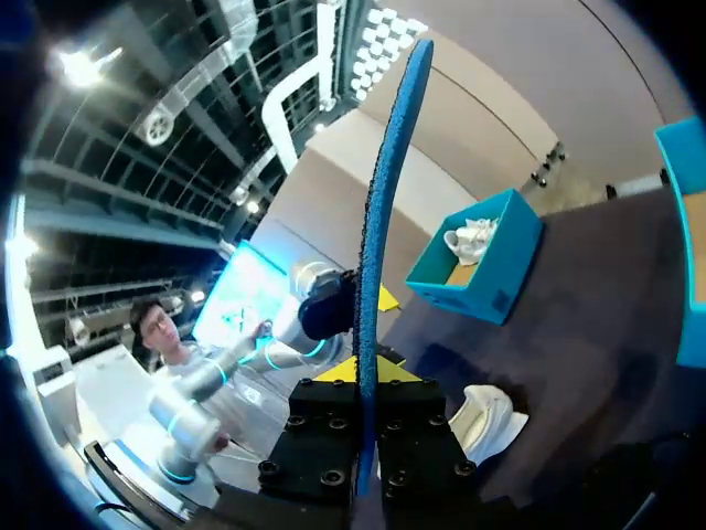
| point (278,180) depth (from camera) | 19ft |
| point (245,308)–point (340,76) distance | 19ft |
| more distant: point (266,411) or point (528,343) | point (266,411) |
| point (257,117) depth estimate | 13ft |
| point (266,411) → point (257,117) length | 19ft |
